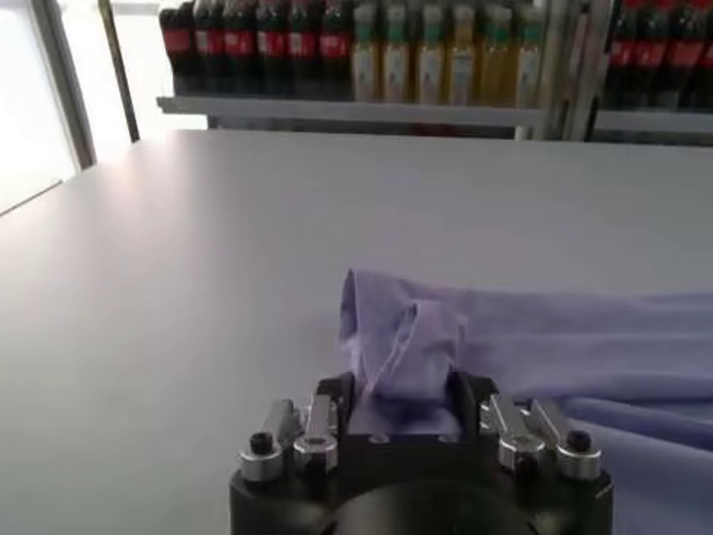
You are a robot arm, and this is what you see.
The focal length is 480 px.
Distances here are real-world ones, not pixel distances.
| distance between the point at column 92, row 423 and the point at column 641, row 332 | 286mm |
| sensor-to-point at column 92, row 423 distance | 215mm |
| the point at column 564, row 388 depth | 236mm |
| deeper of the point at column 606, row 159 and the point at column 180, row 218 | the point at column 606, row 159 |
